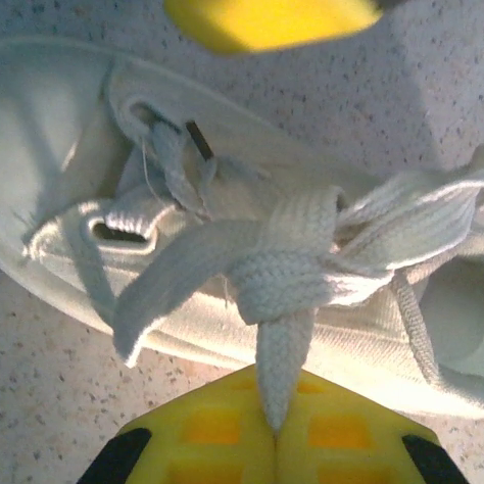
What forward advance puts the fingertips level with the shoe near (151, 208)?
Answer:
0.040m
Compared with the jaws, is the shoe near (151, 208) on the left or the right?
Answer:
left
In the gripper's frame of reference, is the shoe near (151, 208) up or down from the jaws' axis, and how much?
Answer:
up by 0.030m
